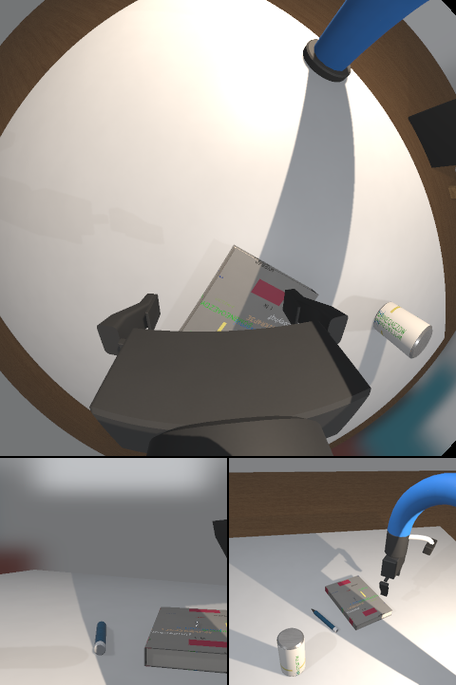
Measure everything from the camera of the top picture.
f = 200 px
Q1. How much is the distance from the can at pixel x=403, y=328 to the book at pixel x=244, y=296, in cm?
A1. 30cm

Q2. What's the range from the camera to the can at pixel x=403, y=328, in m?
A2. 0.23m

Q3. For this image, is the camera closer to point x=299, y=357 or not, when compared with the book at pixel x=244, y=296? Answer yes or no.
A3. Yes

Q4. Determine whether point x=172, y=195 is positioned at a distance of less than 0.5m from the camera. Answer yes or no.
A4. Yes

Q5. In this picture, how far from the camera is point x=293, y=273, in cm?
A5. 28cm

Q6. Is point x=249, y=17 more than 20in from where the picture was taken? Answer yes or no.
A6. No

